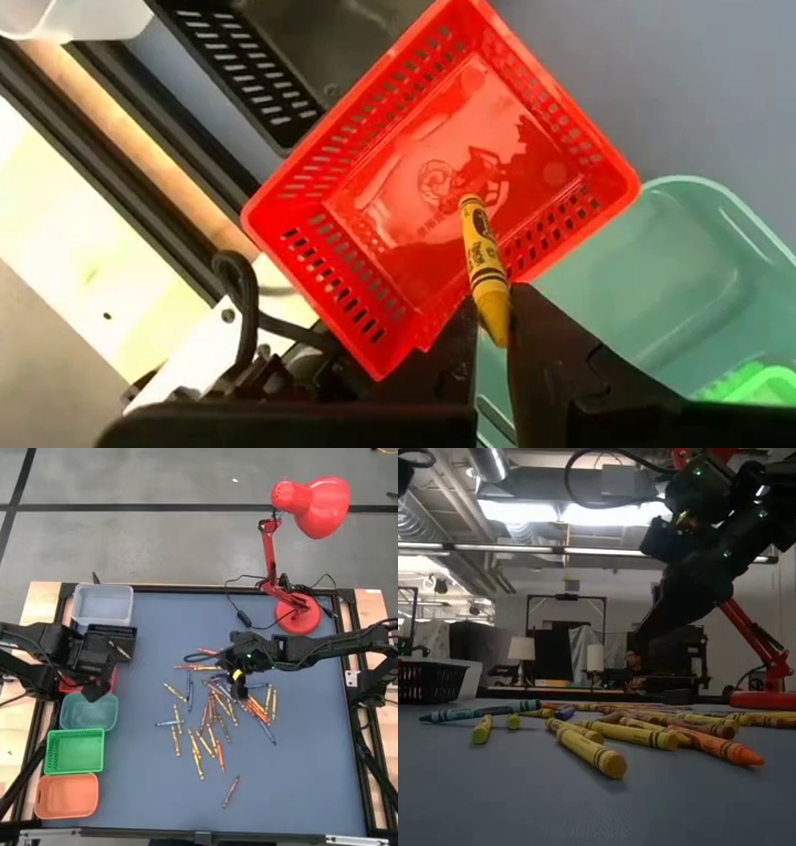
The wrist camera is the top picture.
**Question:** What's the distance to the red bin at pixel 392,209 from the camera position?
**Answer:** Its depth is about 10.8 in.

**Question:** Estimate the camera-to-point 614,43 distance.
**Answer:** Estimated at 9.0 in.

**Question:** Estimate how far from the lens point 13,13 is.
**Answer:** Approximately 9.6 in.

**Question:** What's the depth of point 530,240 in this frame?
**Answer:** Its depth is about 9.1 in.

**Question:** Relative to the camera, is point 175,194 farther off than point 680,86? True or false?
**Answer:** true

